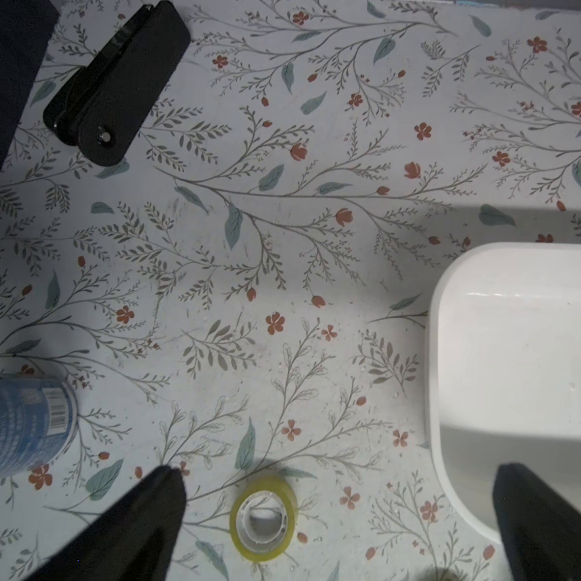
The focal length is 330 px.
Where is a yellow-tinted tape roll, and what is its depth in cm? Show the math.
Position in the image: (271, 484)
Endpoints: (230, 518), (295, 518)
Size in pixels = 295 - 230 = 65 px
Physical size ≈ 4.6 cm
Distance from the camera = focal length · physical size / size in pixels = 330 · 4.6 / 65 = 23.4 cm
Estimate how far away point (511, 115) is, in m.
0.311
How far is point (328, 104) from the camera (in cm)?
31.9
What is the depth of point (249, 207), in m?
0.299
